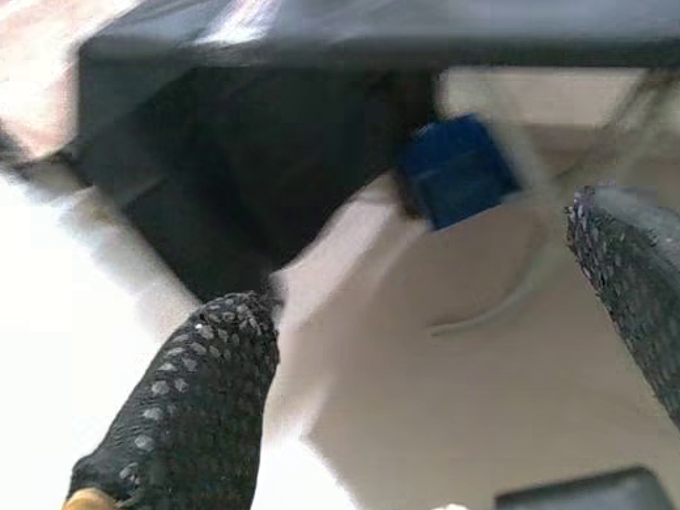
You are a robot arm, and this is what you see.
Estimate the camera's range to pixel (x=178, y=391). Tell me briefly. It's 76 millimeters away.
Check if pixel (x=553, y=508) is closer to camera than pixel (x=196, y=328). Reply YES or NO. YES.
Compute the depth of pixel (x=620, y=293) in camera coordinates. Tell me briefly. It's about 84 millimeters away.
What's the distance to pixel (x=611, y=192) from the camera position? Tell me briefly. 93 millimeters from the camera.
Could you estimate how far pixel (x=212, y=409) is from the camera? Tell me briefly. Depth: 79 millimeters.
